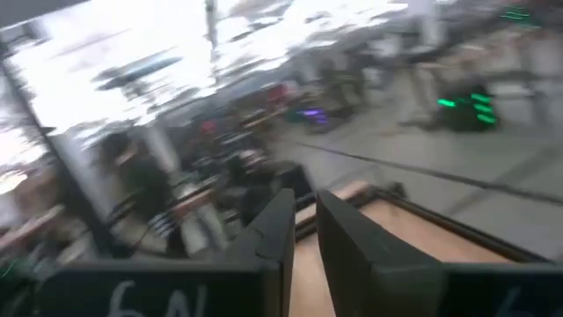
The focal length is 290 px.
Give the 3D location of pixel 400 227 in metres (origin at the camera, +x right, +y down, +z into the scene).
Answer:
(0.292, 0.169, 0.687)

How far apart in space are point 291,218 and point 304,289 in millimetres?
605

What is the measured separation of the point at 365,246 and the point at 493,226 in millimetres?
2115

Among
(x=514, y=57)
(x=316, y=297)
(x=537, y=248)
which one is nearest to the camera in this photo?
(x=316, y=297)

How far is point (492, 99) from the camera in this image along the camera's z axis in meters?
3.00

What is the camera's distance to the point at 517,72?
291.9cm

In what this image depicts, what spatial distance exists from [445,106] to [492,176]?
4.620 ft

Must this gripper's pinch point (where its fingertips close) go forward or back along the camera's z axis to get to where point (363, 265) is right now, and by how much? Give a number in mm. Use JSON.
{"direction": "back", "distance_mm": 47}

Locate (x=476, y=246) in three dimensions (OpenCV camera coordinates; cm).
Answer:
(36.4, 16.5, 52.4)

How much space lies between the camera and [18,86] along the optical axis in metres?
0.66

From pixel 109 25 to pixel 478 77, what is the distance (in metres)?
4.20

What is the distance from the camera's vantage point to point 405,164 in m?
3.08

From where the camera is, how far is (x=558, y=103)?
2.87m

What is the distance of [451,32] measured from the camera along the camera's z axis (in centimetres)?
340.4

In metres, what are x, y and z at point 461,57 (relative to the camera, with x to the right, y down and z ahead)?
(2.076, -1.140, 3.237)

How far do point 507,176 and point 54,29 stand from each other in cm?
450.9

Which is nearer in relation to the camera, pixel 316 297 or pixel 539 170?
pixel 316 297

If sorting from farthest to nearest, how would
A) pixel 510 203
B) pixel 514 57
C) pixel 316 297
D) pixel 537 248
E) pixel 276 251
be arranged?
pixel 514 57, pixel 510 203, pixel 537 248, pixel 316 297, pixel 276 251

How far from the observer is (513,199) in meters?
1.86

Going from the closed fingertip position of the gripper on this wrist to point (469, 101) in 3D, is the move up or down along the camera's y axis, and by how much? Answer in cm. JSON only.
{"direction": "up", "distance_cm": 62.6}

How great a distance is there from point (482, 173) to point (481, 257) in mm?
2195

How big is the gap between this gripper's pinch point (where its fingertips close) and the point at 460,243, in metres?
0.58

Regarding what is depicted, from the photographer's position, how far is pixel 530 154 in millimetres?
2250

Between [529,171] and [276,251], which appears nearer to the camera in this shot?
[276,251]

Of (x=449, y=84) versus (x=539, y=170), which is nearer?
(x=539, y=170)

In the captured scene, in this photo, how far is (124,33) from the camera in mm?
3347

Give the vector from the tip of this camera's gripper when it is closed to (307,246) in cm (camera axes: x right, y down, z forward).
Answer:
(6.6, 22.5, 67.9)
